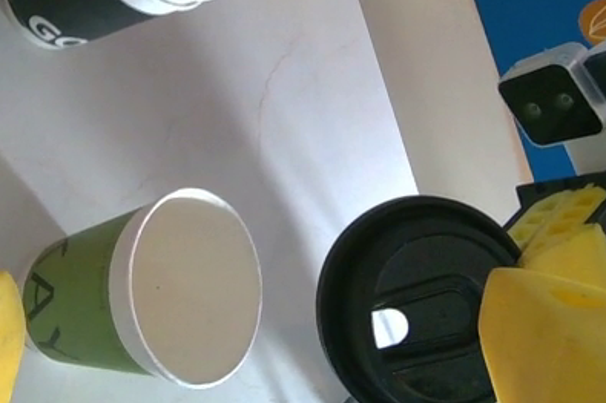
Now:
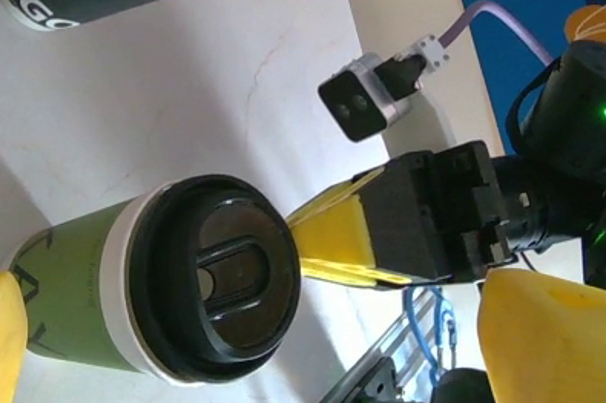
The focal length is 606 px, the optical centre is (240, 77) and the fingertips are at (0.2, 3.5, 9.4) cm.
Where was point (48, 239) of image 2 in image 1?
[63, 248]
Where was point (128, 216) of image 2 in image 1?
[136, 223]
